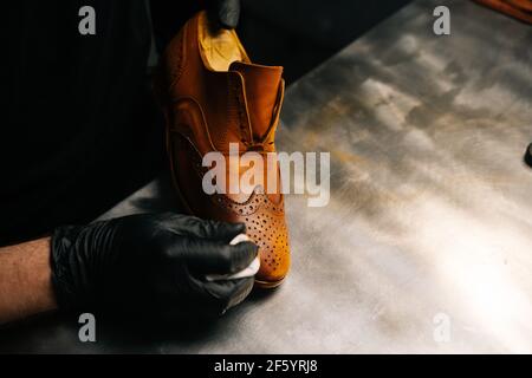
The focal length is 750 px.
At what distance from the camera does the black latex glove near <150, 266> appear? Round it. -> About 61 centimetres.
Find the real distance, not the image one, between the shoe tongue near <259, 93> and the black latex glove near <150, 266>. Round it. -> About 19 centimetres.
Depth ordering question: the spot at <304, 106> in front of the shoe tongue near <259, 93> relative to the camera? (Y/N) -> N.
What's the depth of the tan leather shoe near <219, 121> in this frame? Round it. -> About 70 centimetres.
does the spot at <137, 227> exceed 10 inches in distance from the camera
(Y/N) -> Y.
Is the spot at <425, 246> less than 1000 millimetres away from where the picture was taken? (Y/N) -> Y.
